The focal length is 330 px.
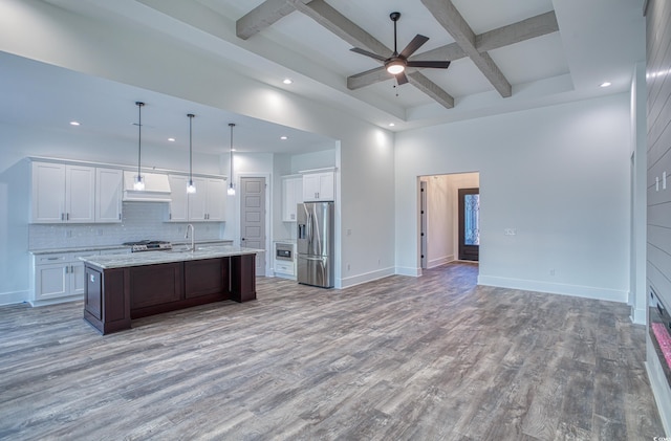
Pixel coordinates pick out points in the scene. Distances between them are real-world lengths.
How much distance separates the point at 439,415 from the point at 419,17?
416 centimetres

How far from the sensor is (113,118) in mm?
4988

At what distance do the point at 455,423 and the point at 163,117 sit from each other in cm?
525

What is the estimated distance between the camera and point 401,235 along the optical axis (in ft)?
26.1

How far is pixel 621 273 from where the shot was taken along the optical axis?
18.0 ft

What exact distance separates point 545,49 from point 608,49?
90cm

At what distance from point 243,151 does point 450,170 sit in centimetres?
462

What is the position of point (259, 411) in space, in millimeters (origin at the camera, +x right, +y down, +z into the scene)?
(-561, 1408, 2451)

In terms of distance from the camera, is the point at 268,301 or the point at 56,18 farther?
the point at 268,301

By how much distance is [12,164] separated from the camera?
5.33 meters

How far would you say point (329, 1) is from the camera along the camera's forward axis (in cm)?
371

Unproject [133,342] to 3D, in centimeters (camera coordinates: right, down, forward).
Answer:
(-229, 138, 377)

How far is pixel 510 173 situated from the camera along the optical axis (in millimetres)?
6488

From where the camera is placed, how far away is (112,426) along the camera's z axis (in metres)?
2.27

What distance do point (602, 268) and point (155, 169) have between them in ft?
27.7

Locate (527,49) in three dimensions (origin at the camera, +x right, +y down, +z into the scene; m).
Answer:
(2.75, -2.45, 4.75)

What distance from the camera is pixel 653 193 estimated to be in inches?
107

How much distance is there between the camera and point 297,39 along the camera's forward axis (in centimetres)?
447

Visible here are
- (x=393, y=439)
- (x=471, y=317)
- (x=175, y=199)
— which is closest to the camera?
(x=393, y=439)

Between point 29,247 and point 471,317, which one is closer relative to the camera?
point 471,317

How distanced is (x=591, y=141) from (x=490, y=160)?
5.35ft

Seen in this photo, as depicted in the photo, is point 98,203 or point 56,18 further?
point 98,203

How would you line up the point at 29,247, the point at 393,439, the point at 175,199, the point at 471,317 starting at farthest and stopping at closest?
the point at 175,199 → the point at 29,247 → the point at 471,317 → the point at 393,439
